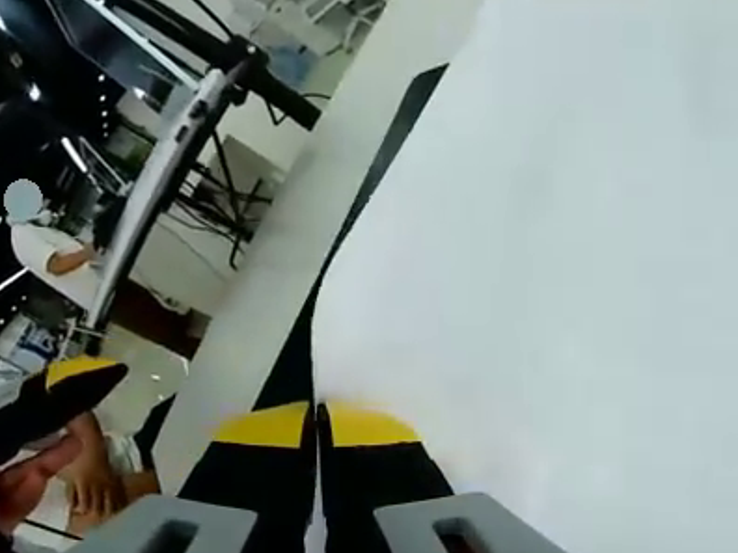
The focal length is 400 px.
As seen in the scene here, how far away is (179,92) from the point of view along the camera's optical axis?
30.5 cm

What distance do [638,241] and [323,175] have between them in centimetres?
27.6

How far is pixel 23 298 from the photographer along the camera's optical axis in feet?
12.562

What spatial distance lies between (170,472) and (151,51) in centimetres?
37.8

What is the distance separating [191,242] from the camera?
1562mm

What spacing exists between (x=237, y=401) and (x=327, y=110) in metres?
0.329

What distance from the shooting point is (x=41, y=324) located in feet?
13.094

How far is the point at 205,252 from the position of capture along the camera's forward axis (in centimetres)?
160.2

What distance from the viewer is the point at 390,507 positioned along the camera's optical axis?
0.225 feet

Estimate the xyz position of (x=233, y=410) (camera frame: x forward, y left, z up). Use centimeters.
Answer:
(27.3, 9.8, -10.3)

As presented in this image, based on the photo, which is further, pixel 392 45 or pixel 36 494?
pixel 392 45

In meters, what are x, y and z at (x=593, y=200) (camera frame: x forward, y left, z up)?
(0.140, -0.092, 0.028)

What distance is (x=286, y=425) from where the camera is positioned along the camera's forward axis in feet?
0.322

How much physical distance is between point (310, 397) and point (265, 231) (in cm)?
21.8

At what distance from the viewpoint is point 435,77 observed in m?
0.278

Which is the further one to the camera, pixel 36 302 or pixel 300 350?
pixel 36 302

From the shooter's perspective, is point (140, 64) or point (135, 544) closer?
point (135, 544)

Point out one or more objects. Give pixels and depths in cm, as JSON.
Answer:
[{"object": "sheet", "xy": [593, 265], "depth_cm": 13.2}]
